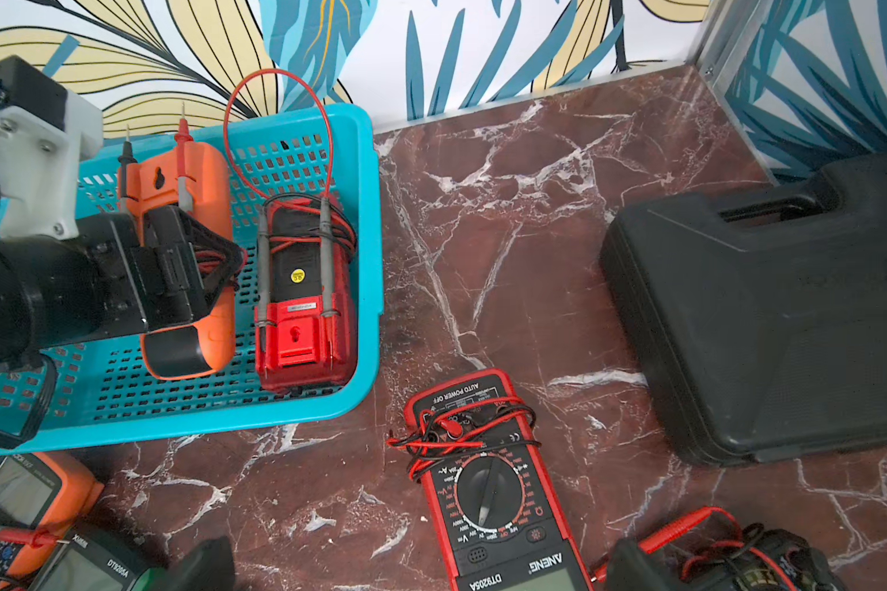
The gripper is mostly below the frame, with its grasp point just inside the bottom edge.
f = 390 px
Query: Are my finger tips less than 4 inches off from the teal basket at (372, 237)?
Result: Nope.
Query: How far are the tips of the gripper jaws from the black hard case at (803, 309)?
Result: 12.3 inches from the fingertips.
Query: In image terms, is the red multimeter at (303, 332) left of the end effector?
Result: Yep.
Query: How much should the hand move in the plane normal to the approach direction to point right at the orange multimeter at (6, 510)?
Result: Go 12.8 inches to the left and 6.5 inches down.
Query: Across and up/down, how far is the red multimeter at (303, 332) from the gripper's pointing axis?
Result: To center the red multimeter at (303, 332) on the tool axis, the gripper moves 3.6 inches to the left and 2.0 inches down.
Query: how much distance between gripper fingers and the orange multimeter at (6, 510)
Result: Around 15.6 inches to the orange multimeter at (6, 510).
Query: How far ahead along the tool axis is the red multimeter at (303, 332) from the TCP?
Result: The red multimeter at (303, 332) is 8.7 inches ahead.
